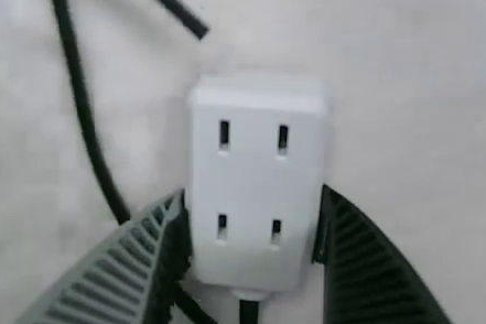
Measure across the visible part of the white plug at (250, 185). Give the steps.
Real size ≈ 2.8 cm
Edge pixels: (189, 183), (321, 188)
Size in the image = √((321 - 189)² + (188 - 183)²) = 132 px
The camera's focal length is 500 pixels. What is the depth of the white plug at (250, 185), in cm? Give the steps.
Distance = focal length × real size / size in the image = 500 × 2.8 / 132 = 10.6 cm
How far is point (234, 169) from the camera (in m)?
0.10
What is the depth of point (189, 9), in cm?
11.1
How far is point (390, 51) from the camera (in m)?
0.11
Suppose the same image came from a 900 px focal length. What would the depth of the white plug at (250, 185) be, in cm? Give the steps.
Distance = focal length × real size / size in the image = 900 × 2.8 / 132 = 19.1 cm
